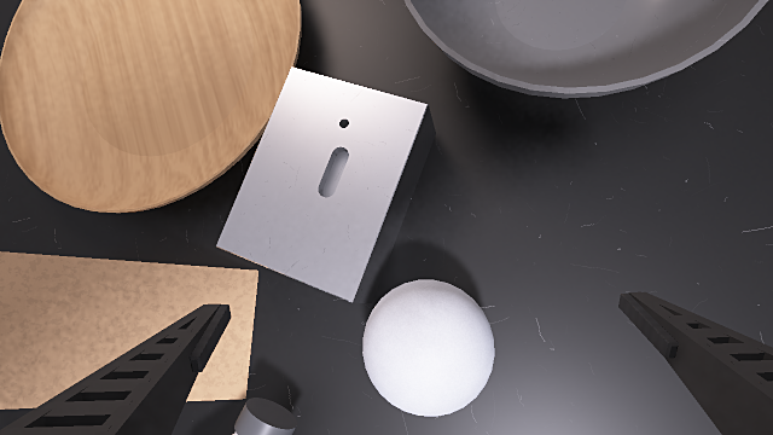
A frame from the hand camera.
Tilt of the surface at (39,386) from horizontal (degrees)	37°
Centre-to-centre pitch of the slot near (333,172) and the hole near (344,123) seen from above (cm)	3 cm
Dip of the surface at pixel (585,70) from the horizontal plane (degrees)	36°
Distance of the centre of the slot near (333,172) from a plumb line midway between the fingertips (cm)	10 cm
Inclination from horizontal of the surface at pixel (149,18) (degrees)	0°
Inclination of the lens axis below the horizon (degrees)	74°
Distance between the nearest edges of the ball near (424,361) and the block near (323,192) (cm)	1 cm
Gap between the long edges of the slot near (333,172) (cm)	1 cm
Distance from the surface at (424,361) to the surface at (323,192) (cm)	11 cm
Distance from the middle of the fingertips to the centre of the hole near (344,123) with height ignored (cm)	11 cm
